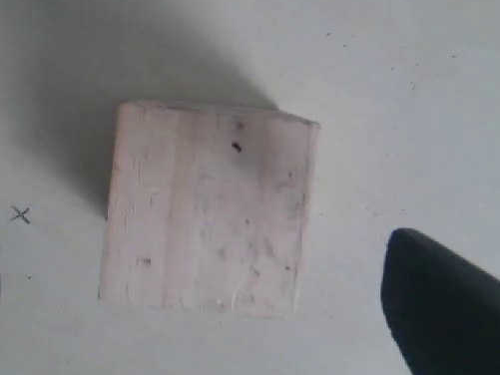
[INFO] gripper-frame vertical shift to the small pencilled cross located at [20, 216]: 3.9 cm down
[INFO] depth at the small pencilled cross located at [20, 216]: 21.4 cm
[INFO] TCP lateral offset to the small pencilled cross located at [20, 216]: 7.2 cm left
